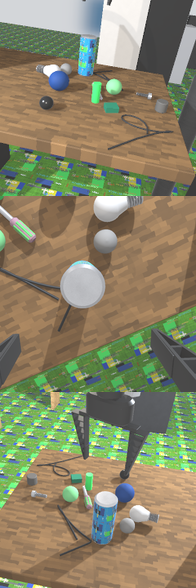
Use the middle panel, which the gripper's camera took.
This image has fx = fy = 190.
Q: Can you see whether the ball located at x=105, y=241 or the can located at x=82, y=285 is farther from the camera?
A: the ball
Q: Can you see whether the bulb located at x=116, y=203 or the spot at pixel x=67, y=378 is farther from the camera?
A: the spot at pixel x=67, y=378
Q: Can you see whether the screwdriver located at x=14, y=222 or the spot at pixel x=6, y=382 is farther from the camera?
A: the spot at pixel x=6, y=382
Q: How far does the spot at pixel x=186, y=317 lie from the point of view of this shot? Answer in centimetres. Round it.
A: 112 centimetres
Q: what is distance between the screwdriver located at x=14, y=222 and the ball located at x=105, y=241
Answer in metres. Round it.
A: 0.15 metres
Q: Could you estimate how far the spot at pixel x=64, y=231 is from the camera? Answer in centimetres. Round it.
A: 33 centimetres
